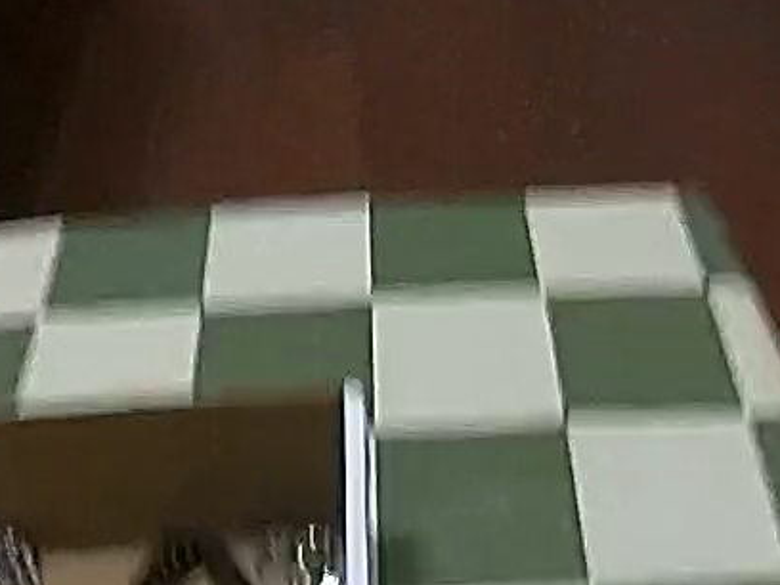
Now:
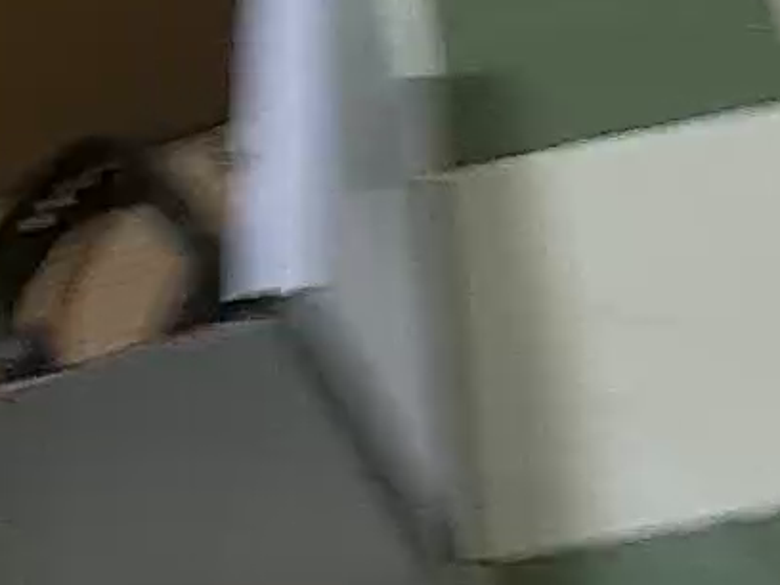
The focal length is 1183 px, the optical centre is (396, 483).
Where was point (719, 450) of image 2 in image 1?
out of view
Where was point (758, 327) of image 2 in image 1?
out of view
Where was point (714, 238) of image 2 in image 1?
out of view
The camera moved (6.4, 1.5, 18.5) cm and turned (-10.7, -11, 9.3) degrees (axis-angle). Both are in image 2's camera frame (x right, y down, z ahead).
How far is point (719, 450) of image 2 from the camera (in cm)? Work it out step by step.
In image 1: out of view, so can't triangulate
Depth by eye ≈ 17.0 cm
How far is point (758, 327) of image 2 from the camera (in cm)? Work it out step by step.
In image 1: out of view, so can't triangulate
Depth by eye ≈ 17.9 cm
